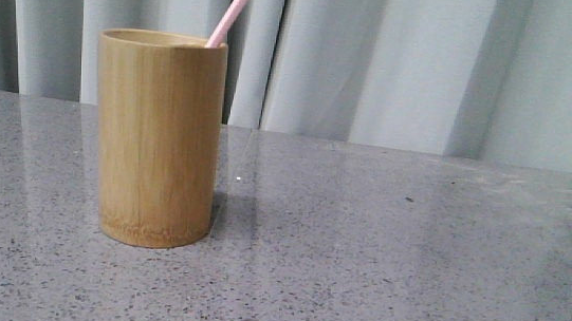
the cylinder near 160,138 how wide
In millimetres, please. 75 mm.
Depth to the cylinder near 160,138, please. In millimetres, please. 310 mm.
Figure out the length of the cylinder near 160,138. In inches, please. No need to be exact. 6 in.
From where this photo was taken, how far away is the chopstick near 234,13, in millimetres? 337 mm.
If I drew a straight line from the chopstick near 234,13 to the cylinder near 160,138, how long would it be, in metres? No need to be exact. 0.10 m.
